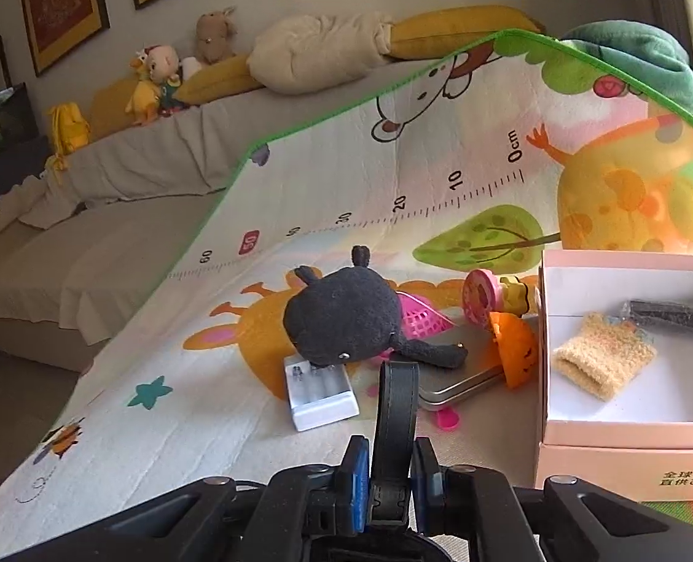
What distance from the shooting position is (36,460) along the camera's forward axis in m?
0.342

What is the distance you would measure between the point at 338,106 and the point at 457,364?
1.012 m

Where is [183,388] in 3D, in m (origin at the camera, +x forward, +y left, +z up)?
(0.383, 0.147, -0.092)

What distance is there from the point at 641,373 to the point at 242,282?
1.473 feet

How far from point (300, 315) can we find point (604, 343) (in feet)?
0.761

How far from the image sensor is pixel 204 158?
1.450m

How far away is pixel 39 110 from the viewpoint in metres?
2.008

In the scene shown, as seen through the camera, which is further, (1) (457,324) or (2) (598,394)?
(1) (457,324)

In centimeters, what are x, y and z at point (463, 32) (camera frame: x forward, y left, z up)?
(99.0, -27.1, 62.5)

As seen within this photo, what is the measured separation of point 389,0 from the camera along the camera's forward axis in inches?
47.09

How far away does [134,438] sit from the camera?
13.21 inches

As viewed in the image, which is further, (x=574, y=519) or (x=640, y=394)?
(x=640, y=394)

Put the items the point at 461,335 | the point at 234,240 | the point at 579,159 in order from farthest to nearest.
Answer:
1. the point at 234,240
2. the point at 579,159
3. the point at 461,335

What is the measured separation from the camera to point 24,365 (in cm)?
156.4

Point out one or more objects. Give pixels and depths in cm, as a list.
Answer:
- black plush (344,321): 32.1 cm
- pink open box (682,428): 17.1 cm
- dark packet (668,313): 31.1 cm
- pink round toy (481,288): 36.8 cm

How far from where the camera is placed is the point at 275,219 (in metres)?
0.840

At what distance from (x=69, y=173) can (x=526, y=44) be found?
195.4cm

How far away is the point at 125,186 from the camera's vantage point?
165.3 centimetres
